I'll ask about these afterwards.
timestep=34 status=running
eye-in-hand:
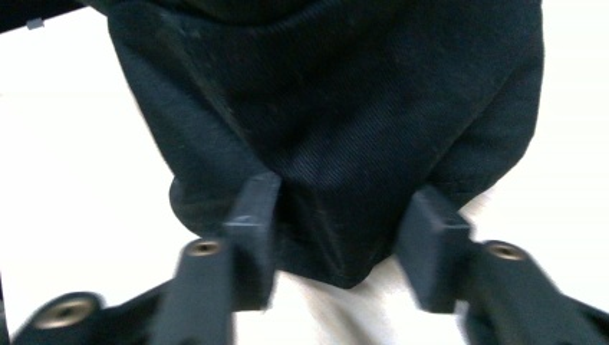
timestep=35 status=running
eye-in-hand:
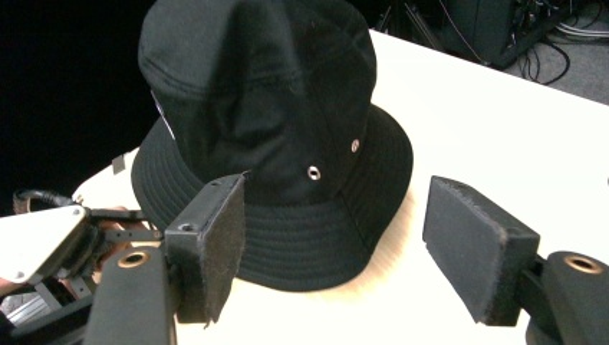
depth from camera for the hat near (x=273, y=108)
I'd say 19.1 cm.
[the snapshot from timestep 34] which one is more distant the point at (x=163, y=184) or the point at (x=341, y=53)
The point at (x=163, y=184), it's more distant.
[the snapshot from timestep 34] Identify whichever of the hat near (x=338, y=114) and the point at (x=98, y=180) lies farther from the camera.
Probably the point at (x=98, y=180).
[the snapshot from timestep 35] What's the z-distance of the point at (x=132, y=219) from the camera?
Looks like 29.8 cm.
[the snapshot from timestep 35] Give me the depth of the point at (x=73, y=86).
Close to 99.7 cm.
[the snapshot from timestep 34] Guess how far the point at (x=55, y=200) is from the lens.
The depth is 19.1 cm.
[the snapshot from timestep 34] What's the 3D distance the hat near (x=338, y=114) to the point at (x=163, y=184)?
approx 14.7 cm
